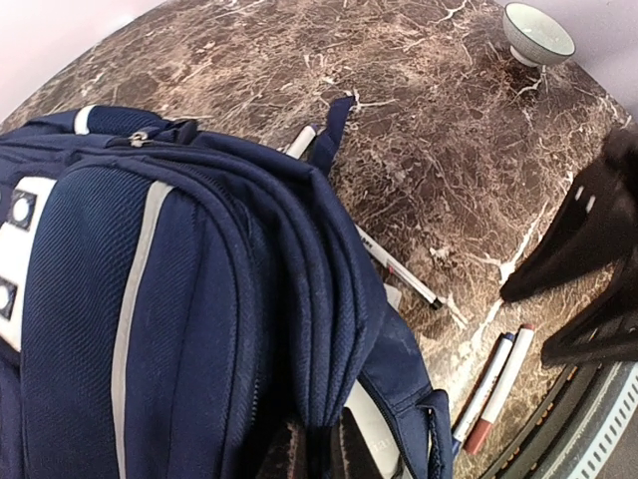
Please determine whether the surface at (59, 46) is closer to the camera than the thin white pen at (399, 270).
Nope.
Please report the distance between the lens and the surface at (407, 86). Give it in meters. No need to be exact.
The estimated depth of the surface at (407, 86) from the camera is 0.35 meters.
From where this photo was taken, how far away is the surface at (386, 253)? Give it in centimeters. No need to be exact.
In this image, the depth of the surface at (386, 253) is roughly 28 centimeters.
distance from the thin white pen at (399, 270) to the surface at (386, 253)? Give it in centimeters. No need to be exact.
As the crow flies, the thin white pen at (399, 270) to the surface at (386, 253) is 2 centimeters.
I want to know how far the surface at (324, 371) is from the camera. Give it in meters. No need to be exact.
The surface at (324, 371) is at a depth of 0.08 meters.
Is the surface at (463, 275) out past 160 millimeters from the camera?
Yep.
